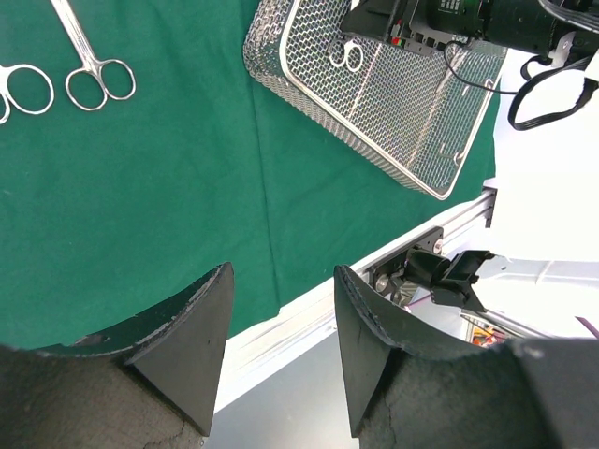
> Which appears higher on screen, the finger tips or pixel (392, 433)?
the finger tips
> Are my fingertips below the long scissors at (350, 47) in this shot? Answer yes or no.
yes
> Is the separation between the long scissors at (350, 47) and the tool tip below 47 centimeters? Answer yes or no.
yes
